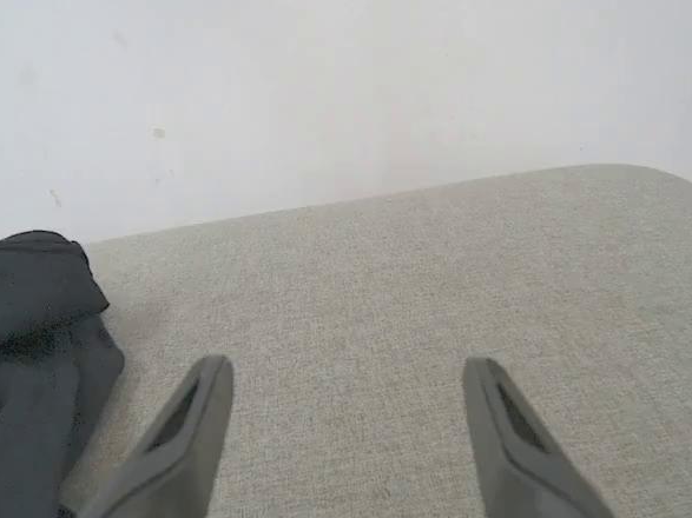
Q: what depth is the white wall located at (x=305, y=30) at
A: 53.7cm.
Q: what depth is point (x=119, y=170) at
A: 58.6cm.
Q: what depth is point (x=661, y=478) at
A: 20.4cm.
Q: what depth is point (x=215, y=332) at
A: 30.6cm.
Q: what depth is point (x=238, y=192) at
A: 60.9cm.
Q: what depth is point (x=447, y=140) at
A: 60.1cm.
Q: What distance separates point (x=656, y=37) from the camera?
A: 56.8cm.
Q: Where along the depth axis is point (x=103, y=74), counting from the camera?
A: 54.0cm.
